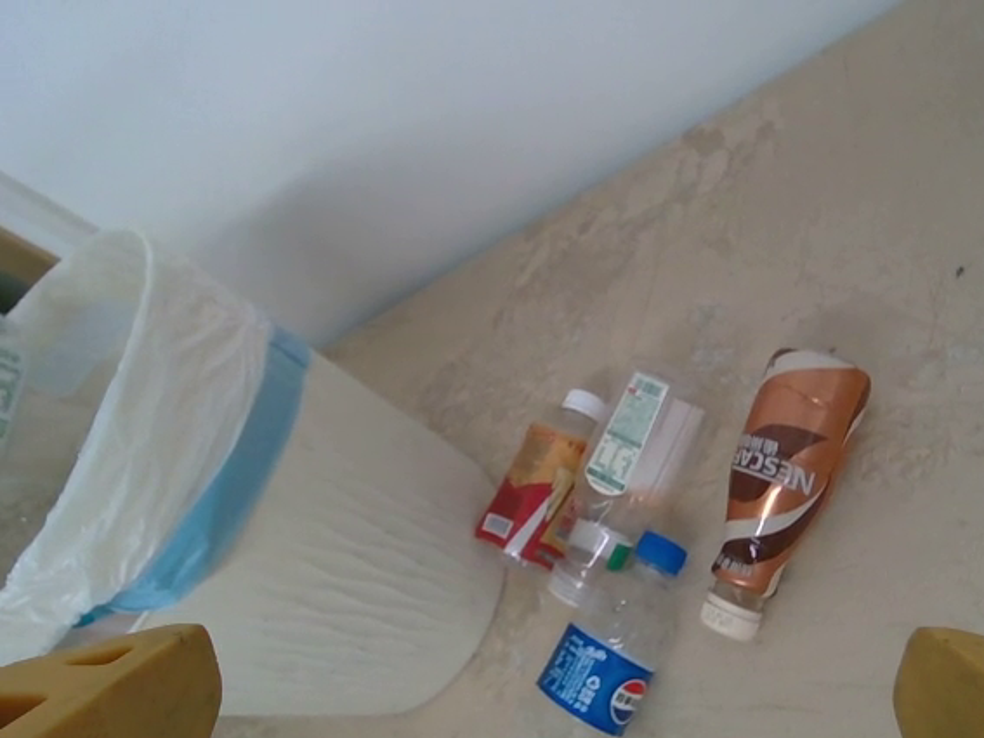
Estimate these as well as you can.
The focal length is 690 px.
Taking the blue-capped bottle at x=596, y=678 as reference, the brown Nescafe bottle at x=811, y=398 appears on the right side in the photo.
The vertical direction in the picture that takes the blue-capped bottle at x=596, y=678 to the brown Nescafe bottle at x=811, y=398 is up.
